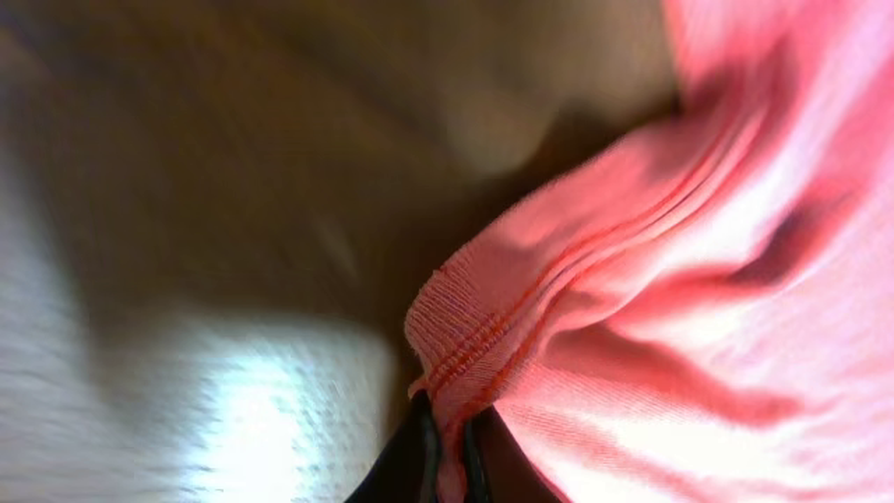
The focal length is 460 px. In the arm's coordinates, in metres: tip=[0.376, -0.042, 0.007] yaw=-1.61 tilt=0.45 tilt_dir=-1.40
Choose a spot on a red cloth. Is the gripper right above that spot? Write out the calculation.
Red cloth: at (660, 313)
Spot straight below the gripper: (412, 362)
Gap right in the picture ≈ 0.075 m
Gap up in the picture ≈ 0.002 m
Picture right, in the arm's axes = (cos(yaw), sin(yaw)) = (cos(-1.61), sin(-1.61)) = (-0.039, -0.999)
Picture up, in the arm's axes = (-sin(yaw), cos(yaw)) = (0.999, -0.039)
Move = gap right × picture right + gap up × picture up = 0.075 × (-0.039, -0.999) + 0.002 × (0.999, -0.039) = (-0.001, -0.075) m
Target = tip + move = (0.376, -0.042) + (-0.001, -0.075) = (0.375, -0.117) m
Length of the move = √((-0.001)² + (-0.075)²) = 0.075 m
Lined up (within 0.02 m)? 0.075 ≥ 0.02, so no
